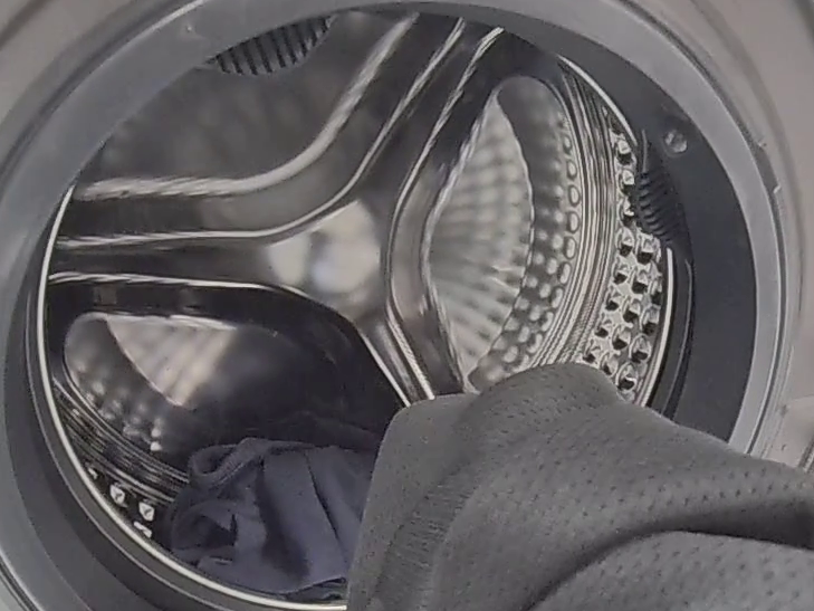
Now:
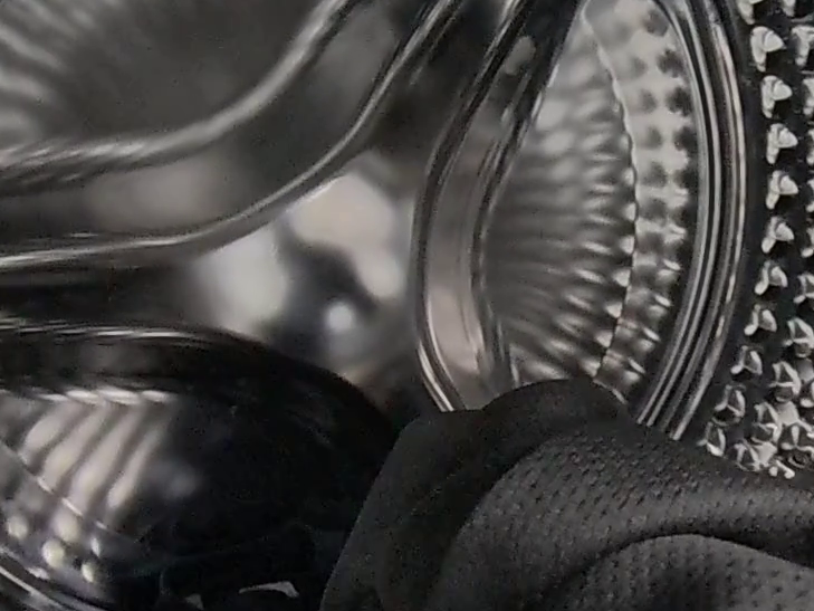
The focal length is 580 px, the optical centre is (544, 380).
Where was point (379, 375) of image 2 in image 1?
[364, 318]
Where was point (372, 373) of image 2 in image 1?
[361, 317]
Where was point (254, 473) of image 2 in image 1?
[277, 376]
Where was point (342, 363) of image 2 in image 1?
[344, 309]
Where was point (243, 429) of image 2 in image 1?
[278, 347]
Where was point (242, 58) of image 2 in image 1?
[290, 135]
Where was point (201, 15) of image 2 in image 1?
[266, 106]
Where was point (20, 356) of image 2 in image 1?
[141, 295]
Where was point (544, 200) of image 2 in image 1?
[463, 220]
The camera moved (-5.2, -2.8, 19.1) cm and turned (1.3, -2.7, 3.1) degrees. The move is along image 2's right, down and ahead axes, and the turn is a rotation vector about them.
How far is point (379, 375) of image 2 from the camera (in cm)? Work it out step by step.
In image 1: (364, 318)
Lens distortion: small
Corrected for the turn = (364, 318) rotated by (-1.3, 2.7, -3.1) degrees = (391, 341)
Parallax in y = 341 − 375 = -34 px
Pixels from centre = 341 − 380 = -39 px
Depth = (focal length × move down − pixels from centre × move ahead) / parallax = (580 × (-2.8) − (-39) × 19.1) / (-34) = (-1624 − (-744.9)) / (-34) = -879.1 / (-34) = 25.9 cm
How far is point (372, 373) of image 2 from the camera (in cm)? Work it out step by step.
In image 1: (361, 317)
Lens distortion: small
Corrected for the turn = (361, 317) rotated by (-1.3, 2.7, -3.1) degrees = (388, 340)
Parallax in y = 340 − 373 = -33 px
Pixels from centre = 340 − 380 = -40 px
Depth = (focal length × move down − pixels from centre × move ahead) / parallax = (580 × (-2.8) − (-40) × 19.1) / (-33) = (-1624 − (-764)) / (-33) = -860 / (-33) = 26.1 cm
